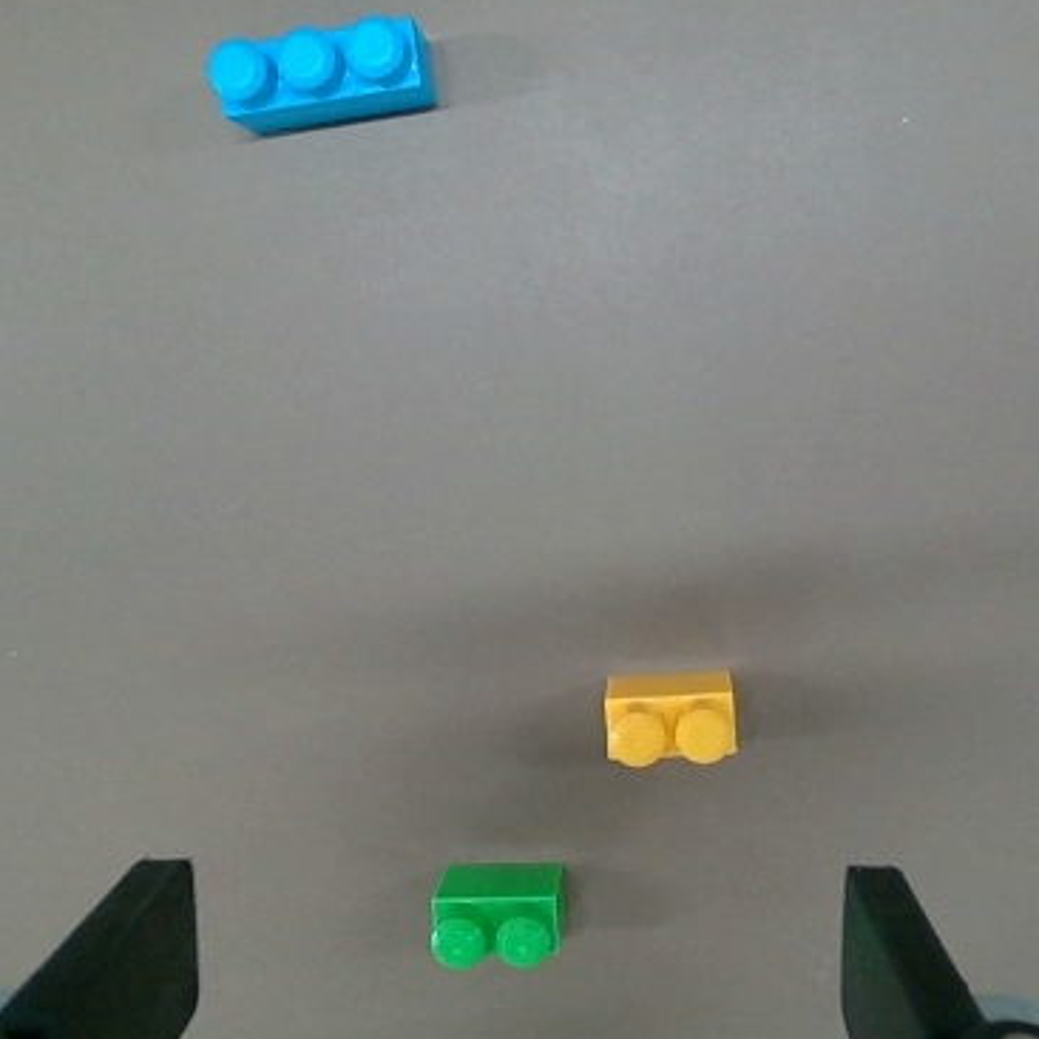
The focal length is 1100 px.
Planning a pinch grasp on the green brick at (498,918): how wide is it, in millimetres? Tell me briefly.
Answer: For the green brick at (498,918), the width is 65 millimetres.
Measure the yellow block for me, longest side. Use millimetres. Answer in a sentence.
Answer: The physical length of the yellow block comes to roughly 63 millimetres.
Width of the yellow block please. Use millimetres. Answer in a sentence.
Answer: The width across the yellow block works out to 40 millimetres.
Where along the depth axis is the green brick at (498,918), counting from the camera, in millimetres? Answer in a sentence.
Answer: From the look of it, the green brick at (498,918) is 540 millimetres from the camera.
how far away is the blue brick at (322,75) from the camera in this shot
Use millimetres. Answer in a sentence.
Answer: Seen from the camera, the blue brick at (322,75) lies at a depth of 487 millimetres.
